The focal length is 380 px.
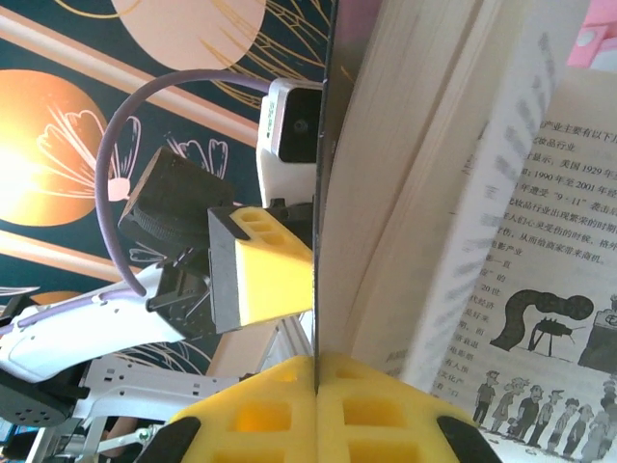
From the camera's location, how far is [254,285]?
0.480ft

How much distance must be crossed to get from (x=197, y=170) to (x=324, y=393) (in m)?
0.228

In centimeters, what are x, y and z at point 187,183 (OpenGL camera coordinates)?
(-8.3, 3.5, -26.0)

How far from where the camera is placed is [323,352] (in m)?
0.090

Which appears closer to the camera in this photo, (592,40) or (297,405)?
(297,405)

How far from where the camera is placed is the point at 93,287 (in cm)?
72.7

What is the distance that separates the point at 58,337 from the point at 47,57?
48.5cm

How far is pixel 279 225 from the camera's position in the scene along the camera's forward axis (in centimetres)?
16.8

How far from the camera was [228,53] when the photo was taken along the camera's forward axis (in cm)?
66.2

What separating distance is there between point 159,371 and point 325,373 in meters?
0.472

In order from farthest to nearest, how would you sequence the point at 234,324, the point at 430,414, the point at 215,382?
the point at 215,382 → the point at 234,324 → the point at 430,414

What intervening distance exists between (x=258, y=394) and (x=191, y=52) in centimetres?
69.6

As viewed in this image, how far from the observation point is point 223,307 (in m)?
0.166

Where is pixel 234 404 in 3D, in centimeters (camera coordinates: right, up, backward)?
(-1.3, -3.1, -6.9)

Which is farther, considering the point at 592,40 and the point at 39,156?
the point at 39,156

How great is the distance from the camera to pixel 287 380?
77 millimetres

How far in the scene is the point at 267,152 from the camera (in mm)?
220
